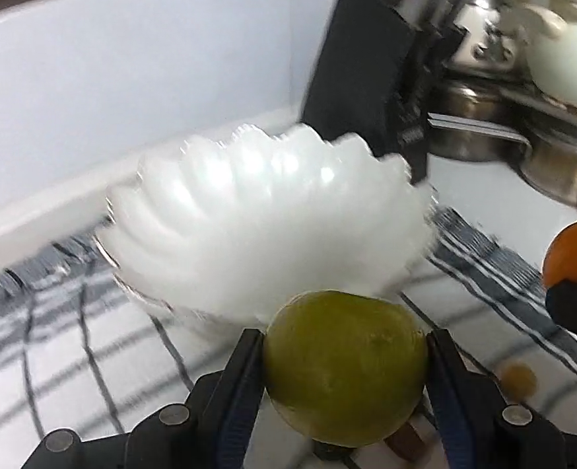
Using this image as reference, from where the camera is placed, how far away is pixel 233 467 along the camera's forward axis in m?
0.075

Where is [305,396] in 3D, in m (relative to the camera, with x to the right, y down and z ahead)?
(0.003, 0.040, 0.094)

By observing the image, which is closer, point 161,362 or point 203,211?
point 161,362

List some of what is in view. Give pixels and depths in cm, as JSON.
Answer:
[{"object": "white scalloped bowl", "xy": [270, 216], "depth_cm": 41.3}, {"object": "green fruit", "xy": [345, 368], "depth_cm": 9.1}]

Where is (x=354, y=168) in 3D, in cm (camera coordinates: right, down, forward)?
(6.7, -6.8, 41.4)

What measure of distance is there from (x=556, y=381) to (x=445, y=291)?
124mm

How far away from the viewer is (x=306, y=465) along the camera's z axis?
0.217 metres

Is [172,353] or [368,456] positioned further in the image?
[172,353]

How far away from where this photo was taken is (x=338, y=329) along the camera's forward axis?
0.318ft

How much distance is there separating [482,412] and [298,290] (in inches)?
10.36

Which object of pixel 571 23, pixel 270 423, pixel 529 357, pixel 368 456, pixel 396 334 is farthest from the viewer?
pixel 571 23

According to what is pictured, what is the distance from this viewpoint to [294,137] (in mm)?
442

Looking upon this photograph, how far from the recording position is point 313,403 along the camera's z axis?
93 mm

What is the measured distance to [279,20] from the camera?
46.1cm

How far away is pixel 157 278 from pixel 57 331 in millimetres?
105

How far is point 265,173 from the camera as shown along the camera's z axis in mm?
441

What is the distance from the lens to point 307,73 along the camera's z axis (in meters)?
0.534

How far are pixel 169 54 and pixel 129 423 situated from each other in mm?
360
